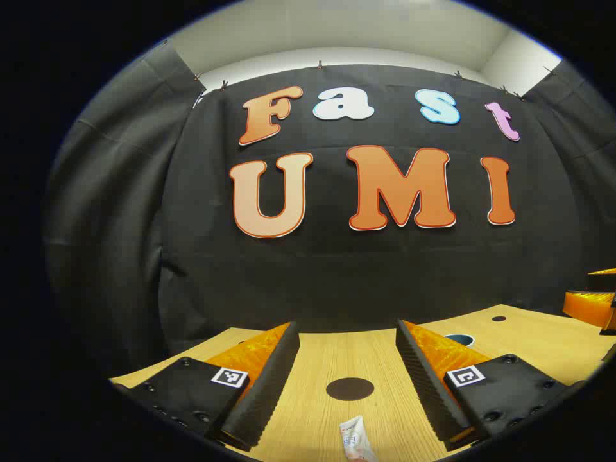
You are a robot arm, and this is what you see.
the dark round coaster near (349, 388) depth value: 268 mm.
the surface at (460, 241) distance to camera: 534 mm.
camera range to the surface at (403, 160): 565 mm.
lens-to-surface at (178, 187) distance: 715 mm.
the surface at (248, 128) compared to the surface at (453, 293), nearer: The surface at (453, 293).
depth excess of the surface at (267, 127) over the surface at (405, 158): 90 mm.
